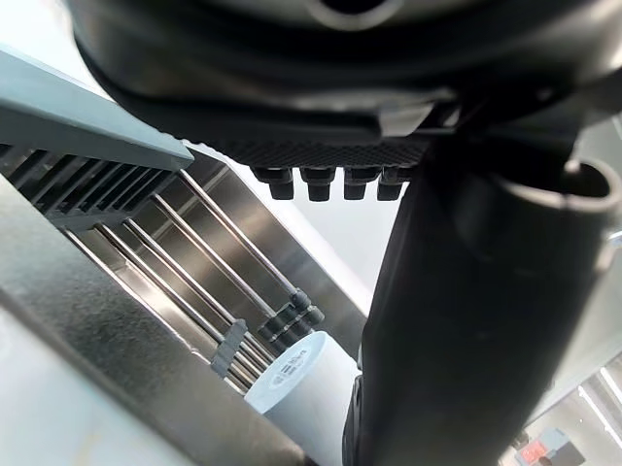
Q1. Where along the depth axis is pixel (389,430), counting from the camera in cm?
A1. 6.8cm

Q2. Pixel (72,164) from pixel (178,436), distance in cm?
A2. 14.4cm

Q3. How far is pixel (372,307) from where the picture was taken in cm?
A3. 7.1cm

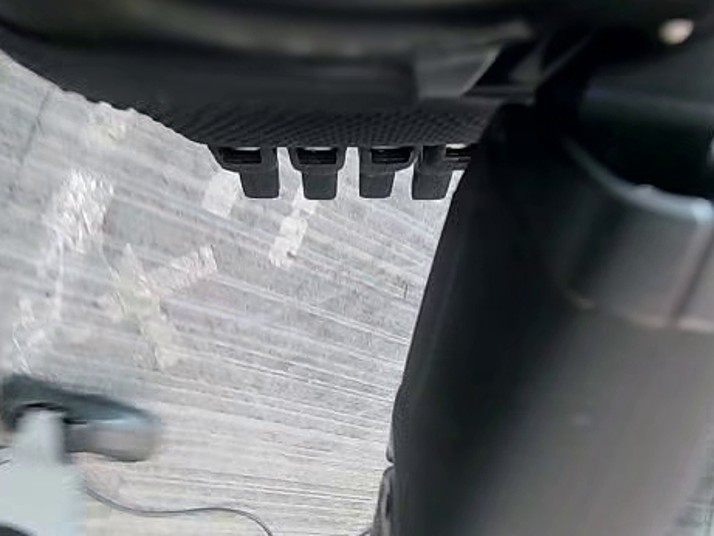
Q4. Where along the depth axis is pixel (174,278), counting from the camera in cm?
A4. 59.8cm

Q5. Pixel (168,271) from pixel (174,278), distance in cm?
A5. 1.2cm

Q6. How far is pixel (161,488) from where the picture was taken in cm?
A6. 65.0cm

